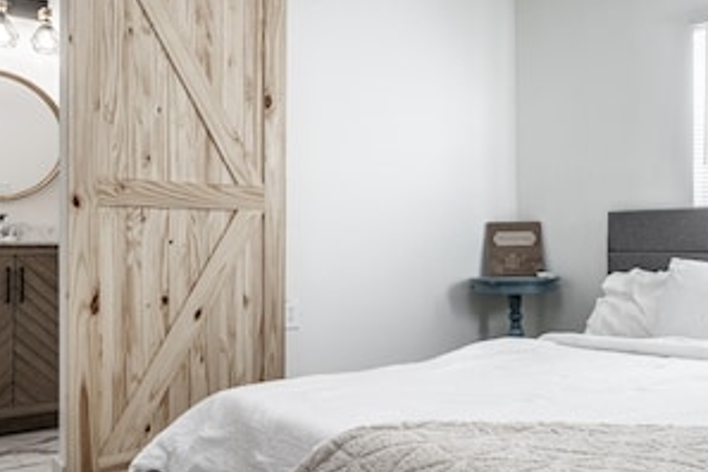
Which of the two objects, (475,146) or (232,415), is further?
(475,146)

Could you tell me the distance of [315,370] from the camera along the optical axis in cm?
401

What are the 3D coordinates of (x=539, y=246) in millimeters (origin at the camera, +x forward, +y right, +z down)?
(4409, 1113, 63)

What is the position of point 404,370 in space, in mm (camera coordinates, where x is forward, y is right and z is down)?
(2700, 187, 478)

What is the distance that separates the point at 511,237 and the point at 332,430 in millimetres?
2716

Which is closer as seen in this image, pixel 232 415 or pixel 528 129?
pixel 232 415

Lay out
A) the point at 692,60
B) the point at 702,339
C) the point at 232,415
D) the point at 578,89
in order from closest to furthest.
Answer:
the point at 232,415, the point at 702,339, the point at 692,60, the point at 578,89

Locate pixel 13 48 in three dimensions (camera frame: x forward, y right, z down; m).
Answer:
(4.93, -1.94, -1.09)

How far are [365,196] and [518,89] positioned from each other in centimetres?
134

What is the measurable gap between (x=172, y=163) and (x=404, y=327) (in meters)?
1.53

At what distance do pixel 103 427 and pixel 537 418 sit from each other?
209cm

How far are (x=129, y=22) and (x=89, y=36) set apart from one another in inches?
7.6

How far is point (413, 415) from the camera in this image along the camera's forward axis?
2.01 meters

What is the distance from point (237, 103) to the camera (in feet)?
12.2

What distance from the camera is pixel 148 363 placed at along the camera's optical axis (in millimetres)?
3497

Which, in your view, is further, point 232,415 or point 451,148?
point 451,148

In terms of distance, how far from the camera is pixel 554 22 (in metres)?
4.49

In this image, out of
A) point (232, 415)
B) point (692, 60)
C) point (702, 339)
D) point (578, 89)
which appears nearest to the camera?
point (232, 415)

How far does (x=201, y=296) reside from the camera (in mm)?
3628

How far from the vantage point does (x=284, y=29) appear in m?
3.86

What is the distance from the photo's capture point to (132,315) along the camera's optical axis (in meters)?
3.45

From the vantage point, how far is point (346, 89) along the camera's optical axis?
13.4 ft

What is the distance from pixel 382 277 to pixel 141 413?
55.0 inches
